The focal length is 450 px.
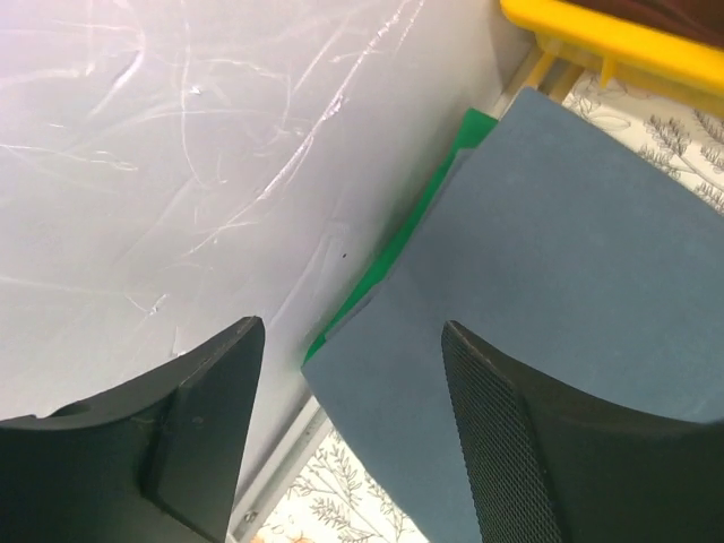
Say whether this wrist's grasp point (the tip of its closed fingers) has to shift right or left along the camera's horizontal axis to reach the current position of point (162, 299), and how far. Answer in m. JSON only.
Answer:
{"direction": "left", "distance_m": 0.069}

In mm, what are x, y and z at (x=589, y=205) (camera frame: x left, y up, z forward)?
(-103, 30, 191)

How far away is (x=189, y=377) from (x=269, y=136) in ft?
0.325

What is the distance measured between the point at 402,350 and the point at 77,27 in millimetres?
193

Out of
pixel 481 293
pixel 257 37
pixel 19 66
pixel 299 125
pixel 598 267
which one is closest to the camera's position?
pixel 19 66

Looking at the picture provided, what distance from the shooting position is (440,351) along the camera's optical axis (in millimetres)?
227

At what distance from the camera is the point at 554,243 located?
19.9cm

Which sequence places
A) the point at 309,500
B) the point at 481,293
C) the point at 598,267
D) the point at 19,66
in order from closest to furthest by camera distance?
1. the point at 19,66
2. the point at 598,267
3. the point at 481,293
4. the point at 309,500

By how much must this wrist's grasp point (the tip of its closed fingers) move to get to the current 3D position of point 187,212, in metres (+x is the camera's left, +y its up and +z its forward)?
(0.055, 0.040, 0.001)

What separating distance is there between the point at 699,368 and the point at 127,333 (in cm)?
22.4

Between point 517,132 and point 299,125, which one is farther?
point 517,132

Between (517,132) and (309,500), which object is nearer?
(517,132)

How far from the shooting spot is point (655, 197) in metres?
0.182

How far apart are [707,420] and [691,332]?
35 mm

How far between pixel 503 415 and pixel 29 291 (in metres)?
0.127

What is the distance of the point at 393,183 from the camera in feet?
0.842

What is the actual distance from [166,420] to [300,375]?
237mm

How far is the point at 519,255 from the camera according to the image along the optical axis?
20.6cm

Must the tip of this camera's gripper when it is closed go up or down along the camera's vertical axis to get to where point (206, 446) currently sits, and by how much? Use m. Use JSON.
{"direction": "down", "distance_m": 0.019}

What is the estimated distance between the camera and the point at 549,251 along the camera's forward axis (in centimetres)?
20.0

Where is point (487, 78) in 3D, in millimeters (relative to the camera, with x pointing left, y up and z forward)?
(-83, 122, 273)

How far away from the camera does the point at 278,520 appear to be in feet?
1.054

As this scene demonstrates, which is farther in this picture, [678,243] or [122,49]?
[678,243]

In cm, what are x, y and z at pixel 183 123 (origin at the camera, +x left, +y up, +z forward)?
(5.0, 4.5, 13.1)

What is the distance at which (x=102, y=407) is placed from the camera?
7.4 cm

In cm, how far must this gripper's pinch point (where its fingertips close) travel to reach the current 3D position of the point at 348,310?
14.0

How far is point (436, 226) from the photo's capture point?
0.745 feet
